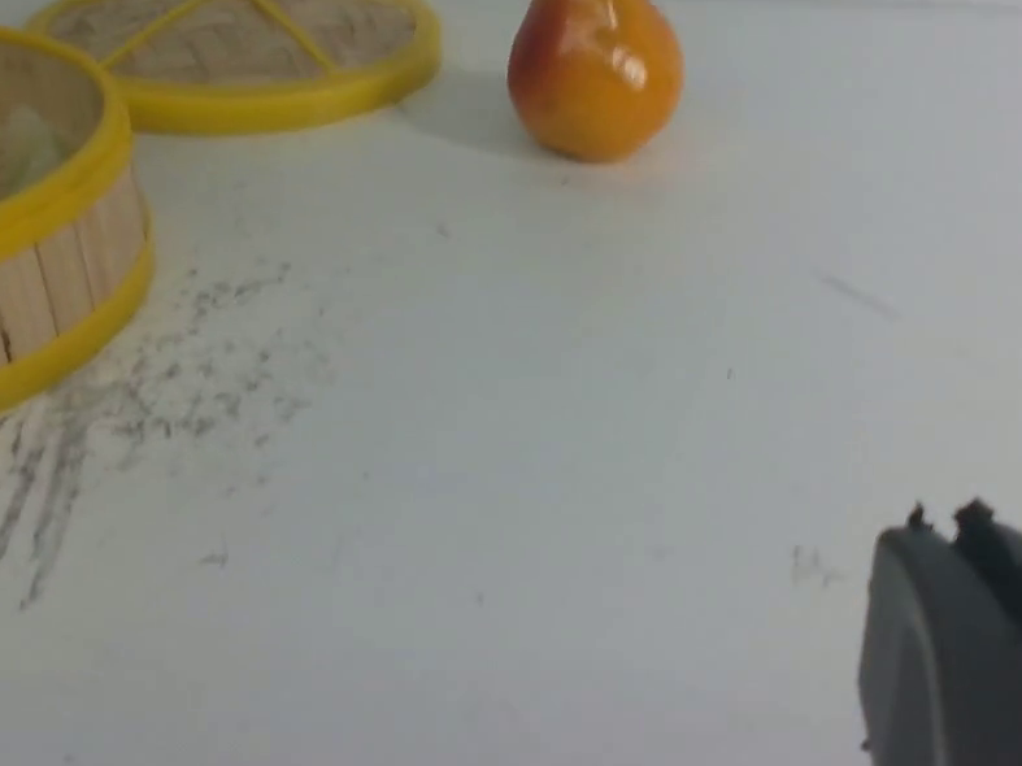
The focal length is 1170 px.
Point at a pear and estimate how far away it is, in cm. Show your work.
Position in the image: (594, 55)
Edge pixels: (513, 103), (652, 2)
Size in pixels = √((652 - 513)² + (103 - 2)²) = 172 px
Actual size ≈ 7.2 cm
Distance from the camera = focal length · actual size / size in pixels = 1170 · 7.2 / 172 = 49.0 cm
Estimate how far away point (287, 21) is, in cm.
61.2
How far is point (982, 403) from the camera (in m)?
0.387
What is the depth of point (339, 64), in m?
0.584
